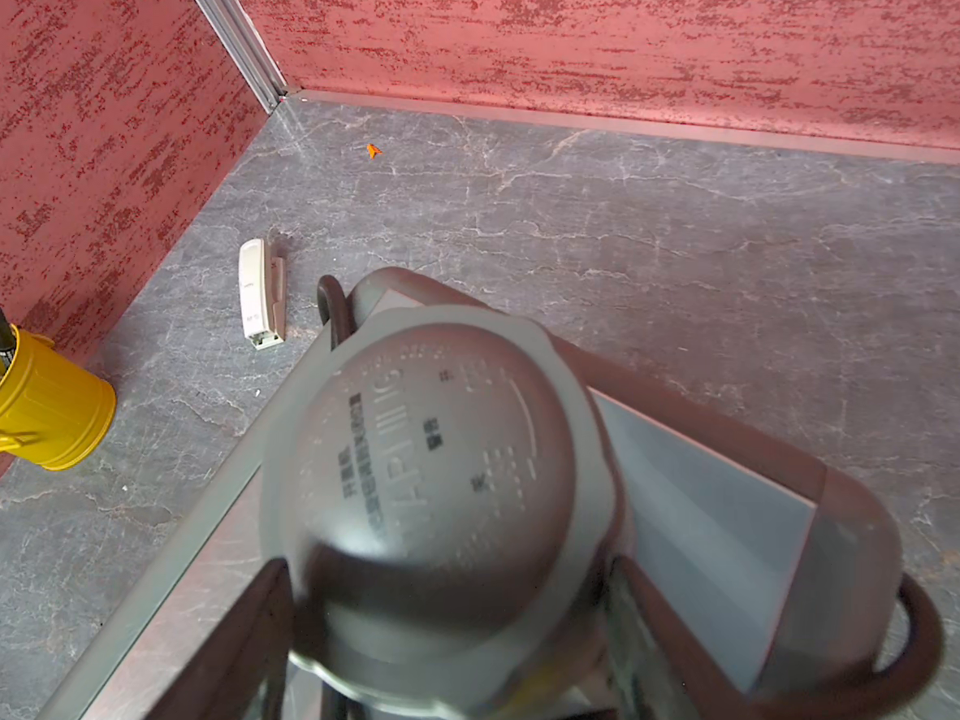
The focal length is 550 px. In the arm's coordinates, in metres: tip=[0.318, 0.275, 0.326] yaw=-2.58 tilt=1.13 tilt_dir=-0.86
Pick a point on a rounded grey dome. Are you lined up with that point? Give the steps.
Rounded grey dome: pixel (432, 482)
Going straight down, the gripper lands at: (444, 596)
Offset right in the picture ~ 0.003 m
Offset up in the picture ~ 0.012 m
Picture right, in the arm's axes = (cos(yaw), sin(yaw)) = (cos(-2.58), sin(-2.58)) = (-0.846, -0.533)
Picture up, in the arm's axes = (-sin(yaw), cos(yaw)) = (0.533, -0.846)
Move = offset right * picture right + offset up * picture up = 0.003 * (-0.846, -0.533) + 0.012 * (0.533, -0.846) = (0.004, -0.012) m
Goal = tip + move = (0.318, 0.275) + (0.004, -0.012) = (0.322, 0.263) m
Length of the move = sqrt(0.004**2 + (-0.012)**2) = 0.013 m
Lined up (within 0.02 m)? 0.013 < 0.02, so yes
